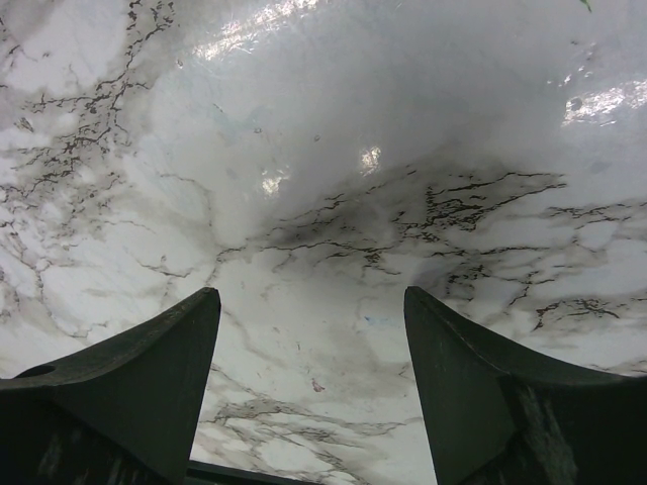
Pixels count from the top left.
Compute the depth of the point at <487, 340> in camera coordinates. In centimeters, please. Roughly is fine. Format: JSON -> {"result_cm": 9}
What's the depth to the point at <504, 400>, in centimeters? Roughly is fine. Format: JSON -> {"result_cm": 7}
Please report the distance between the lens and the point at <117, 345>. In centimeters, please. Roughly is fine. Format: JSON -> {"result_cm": 9}
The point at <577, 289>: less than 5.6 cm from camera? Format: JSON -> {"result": false}
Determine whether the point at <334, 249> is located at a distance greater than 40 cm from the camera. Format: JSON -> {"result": false}
